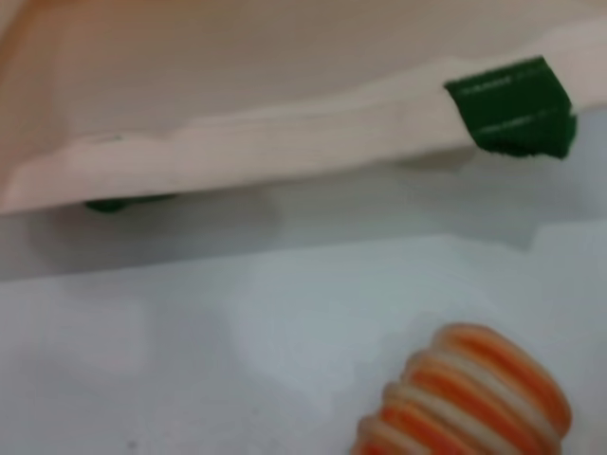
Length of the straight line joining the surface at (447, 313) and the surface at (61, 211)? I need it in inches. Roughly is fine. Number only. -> 6
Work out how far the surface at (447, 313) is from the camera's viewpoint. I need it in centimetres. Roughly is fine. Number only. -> 23
